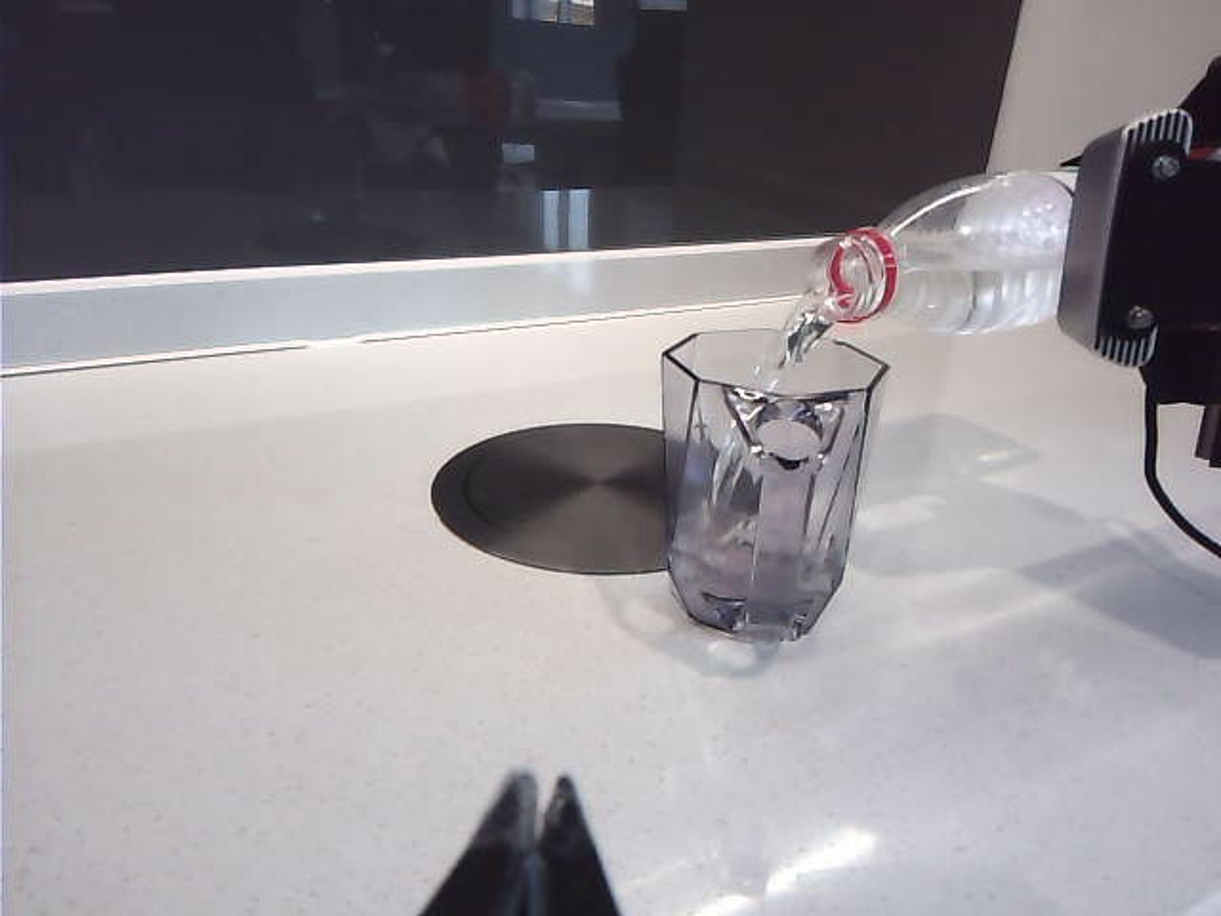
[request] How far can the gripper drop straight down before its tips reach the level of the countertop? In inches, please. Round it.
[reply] 5
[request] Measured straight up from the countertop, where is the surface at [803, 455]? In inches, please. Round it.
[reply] 3
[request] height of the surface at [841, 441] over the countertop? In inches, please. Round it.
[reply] 3
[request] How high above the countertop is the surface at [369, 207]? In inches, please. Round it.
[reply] 4
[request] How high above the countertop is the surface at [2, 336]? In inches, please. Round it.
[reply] 1
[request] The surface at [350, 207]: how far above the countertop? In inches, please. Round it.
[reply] 4
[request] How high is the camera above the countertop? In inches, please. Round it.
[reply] 8
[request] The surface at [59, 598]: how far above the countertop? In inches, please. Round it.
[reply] 0
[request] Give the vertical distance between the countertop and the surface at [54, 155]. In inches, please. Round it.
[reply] 5
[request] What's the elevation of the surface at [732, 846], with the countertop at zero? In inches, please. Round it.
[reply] 0
